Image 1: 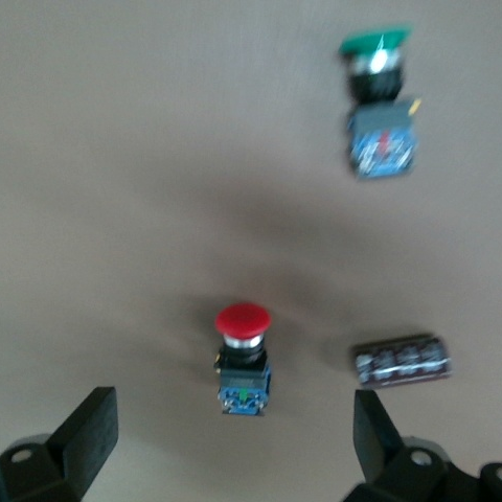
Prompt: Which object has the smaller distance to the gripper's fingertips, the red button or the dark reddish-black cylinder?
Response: the red button

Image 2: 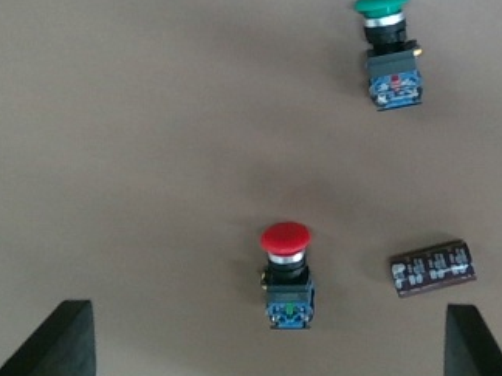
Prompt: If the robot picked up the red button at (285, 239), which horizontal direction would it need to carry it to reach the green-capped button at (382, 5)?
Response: right

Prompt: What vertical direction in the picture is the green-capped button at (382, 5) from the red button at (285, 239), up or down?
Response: up

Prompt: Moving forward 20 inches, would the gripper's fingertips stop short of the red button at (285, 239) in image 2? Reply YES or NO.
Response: NO

